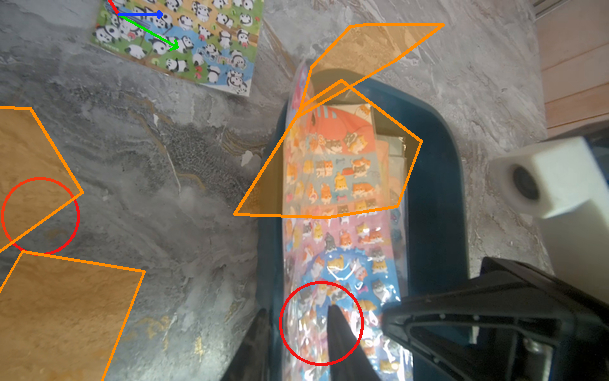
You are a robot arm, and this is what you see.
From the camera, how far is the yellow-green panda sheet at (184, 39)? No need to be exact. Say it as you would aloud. Fifteen centimetres.
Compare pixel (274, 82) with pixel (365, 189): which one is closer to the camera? Pixel (365, 189).
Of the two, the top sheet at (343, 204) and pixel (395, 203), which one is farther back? Pixel (395, 203).
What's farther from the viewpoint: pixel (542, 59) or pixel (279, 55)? Pixel (542, 59).
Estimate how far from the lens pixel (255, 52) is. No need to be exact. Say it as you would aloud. Seventeen centimetres.
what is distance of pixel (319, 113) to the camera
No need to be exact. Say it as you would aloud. Fifteen centimetres.
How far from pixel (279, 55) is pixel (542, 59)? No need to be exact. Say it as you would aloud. Sixty-five centimetres.
